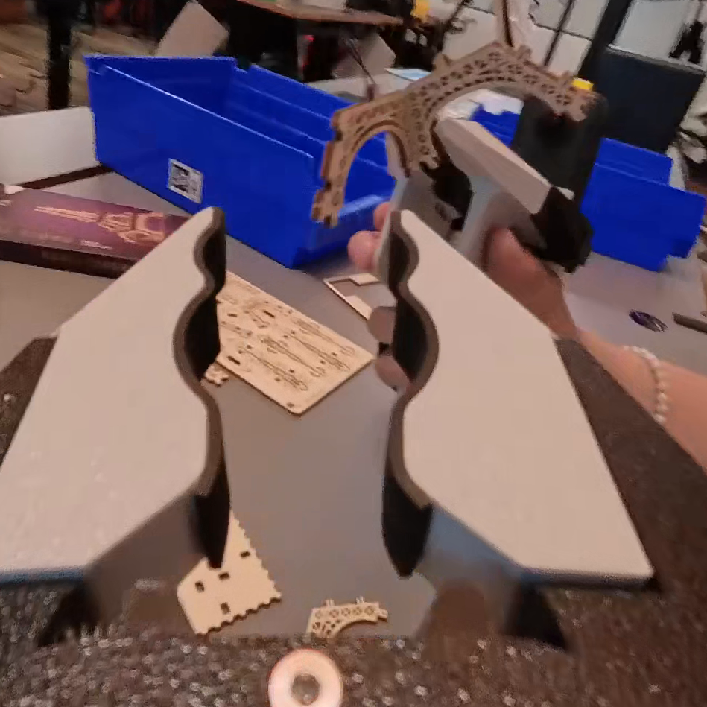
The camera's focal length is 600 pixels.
Which has the larger distance to the camera, the flat wooden parts sheet located at (292, 339) or the spot at pixel (7, 332)?
Answer:
The flat wooden parts sheet located at (292, 339)
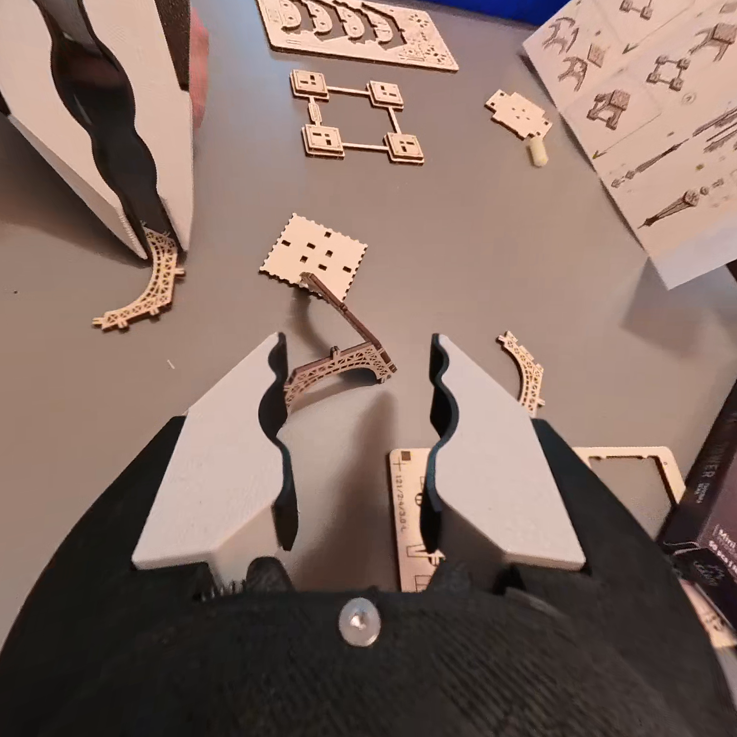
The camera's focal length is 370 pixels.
Which has the larger distance to the camera, the paper instruction sheet located at (677, 98) or the square notched plate located at (314, 258)?
Answer:
The paper instruction sheet
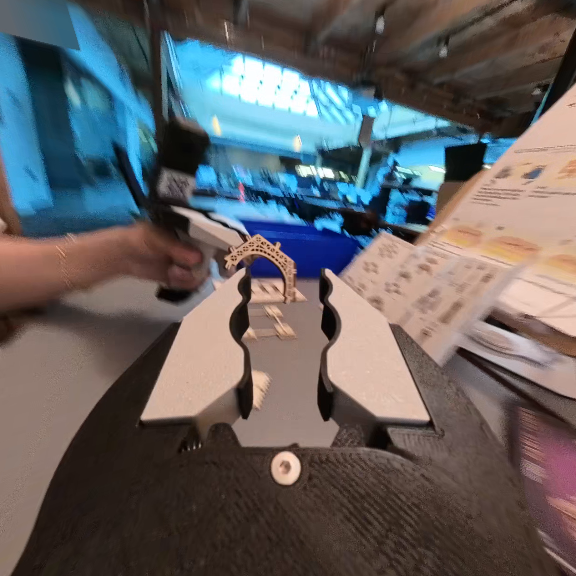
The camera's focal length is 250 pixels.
Which has the larger distance to the camera, the arch located at (261, 249) or the spot at pixel (296, 205)?
Answer:
The spot at pixel (296, 205)
